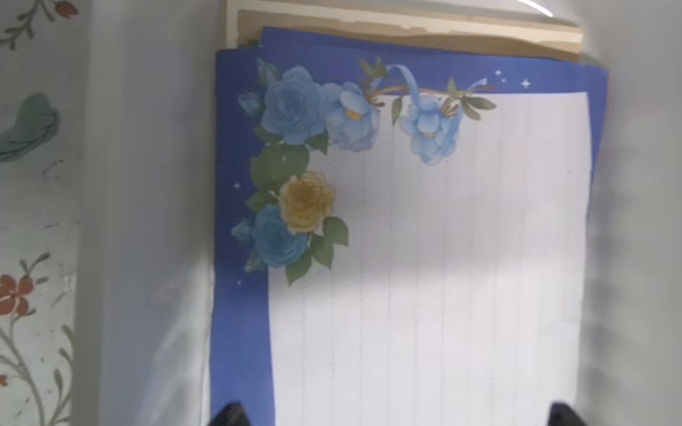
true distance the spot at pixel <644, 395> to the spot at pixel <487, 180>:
9 cm
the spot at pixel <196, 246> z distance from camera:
15 cm
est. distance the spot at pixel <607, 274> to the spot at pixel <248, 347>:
13 cm
